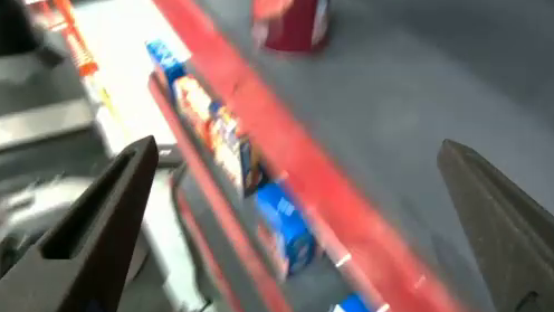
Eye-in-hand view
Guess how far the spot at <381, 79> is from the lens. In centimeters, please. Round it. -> 28 centimeters
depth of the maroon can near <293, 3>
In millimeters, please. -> 254 millimeters
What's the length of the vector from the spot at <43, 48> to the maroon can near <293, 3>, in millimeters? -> 406 millimeters
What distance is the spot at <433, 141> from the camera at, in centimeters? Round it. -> 24 centimeters
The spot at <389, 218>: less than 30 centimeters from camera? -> Yep
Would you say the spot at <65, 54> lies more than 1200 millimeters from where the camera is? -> Nope
